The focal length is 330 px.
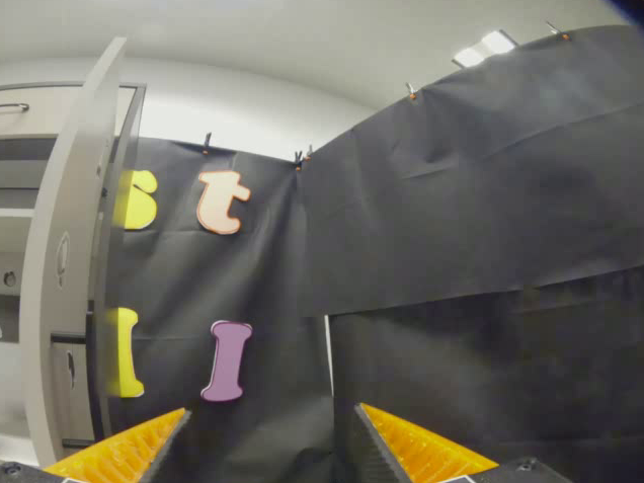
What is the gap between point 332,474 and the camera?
36.37 inches

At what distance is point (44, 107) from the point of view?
0.41m

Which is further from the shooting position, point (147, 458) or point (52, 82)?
point (52, 82)

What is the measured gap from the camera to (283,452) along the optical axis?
89.1 cm

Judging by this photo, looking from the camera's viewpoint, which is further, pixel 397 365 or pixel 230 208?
pixel 230 208

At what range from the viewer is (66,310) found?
0.714 feet

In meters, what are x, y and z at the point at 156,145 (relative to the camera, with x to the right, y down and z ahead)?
(-0.619, -0.450, 1.102)

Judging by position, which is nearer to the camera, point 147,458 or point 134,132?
point 147,458

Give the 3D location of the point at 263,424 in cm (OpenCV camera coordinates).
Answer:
(-17.6, 69.7, 92.0)

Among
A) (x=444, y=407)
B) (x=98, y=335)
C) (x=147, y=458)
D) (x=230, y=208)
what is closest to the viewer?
(x=147, y=458)

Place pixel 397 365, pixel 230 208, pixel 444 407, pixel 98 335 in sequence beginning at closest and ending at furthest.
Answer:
1. pixel 98 335
2. pixel 444 407
3. pixel 397 365
4. pixel 230 208

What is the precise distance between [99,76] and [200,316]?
0.88 metres

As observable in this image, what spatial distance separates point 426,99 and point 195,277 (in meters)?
0.97

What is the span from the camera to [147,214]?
3.167ft

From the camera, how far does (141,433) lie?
3.74 inches

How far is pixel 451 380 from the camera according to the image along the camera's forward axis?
678 mm

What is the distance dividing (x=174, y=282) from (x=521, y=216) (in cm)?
97.6

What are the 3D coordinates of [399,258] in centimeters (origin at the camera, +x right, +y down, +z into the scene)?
(20.9, 4.8, 85.6)

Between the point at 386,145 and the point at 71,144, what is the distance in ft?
3.06

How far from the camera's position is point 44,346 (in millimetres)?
142

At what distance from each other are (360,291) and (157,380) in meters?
0.69

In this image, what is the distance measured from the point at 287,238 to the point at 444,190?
0.66 metres

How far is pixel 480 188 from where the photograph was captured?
691 millimetres
